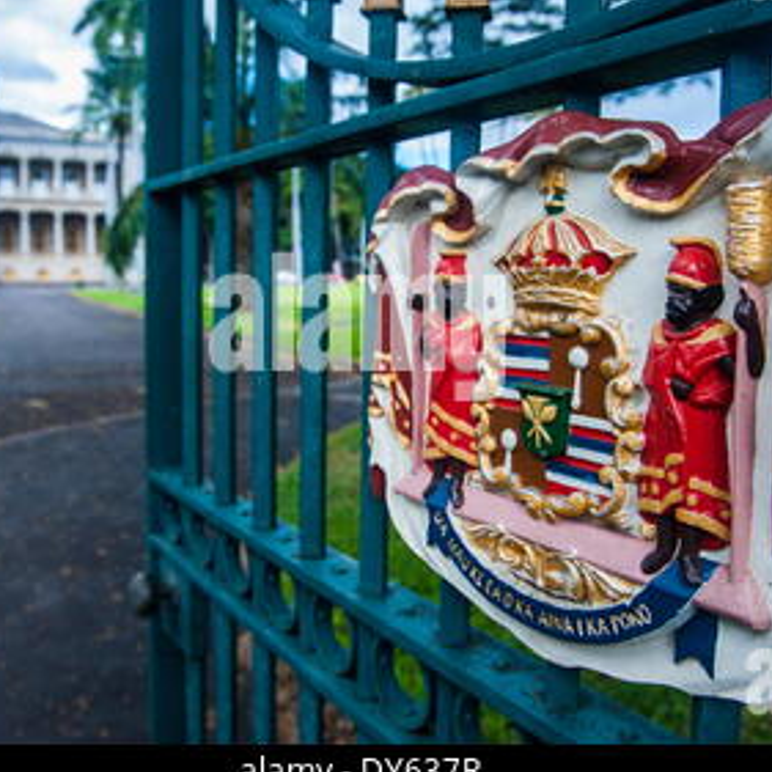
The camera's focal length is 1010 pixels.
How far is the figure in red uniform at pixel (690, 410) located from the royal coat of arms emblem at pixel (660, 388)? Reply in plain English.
The 3D distance between the figure in red uniform at pixel (690, 410) and the royal coat of arms emblem at pixel (660, 388) comes to 33mm.

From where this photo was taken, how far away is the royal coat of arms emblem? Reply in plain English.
By my estimate, the royal coat of arms emblem is 941mm from the camera.

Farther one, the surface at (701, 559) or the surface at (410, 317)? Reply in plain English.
For the surface at (701, 559) versus the surface at (410, 317), the deeper object is the surface at (410, 317).

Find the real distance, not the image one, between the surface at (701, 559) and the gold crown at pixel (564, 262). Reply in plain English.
As the crow flies, the surface at (701, 559) to the gold crown at pixel (564, 262) is 311mm.

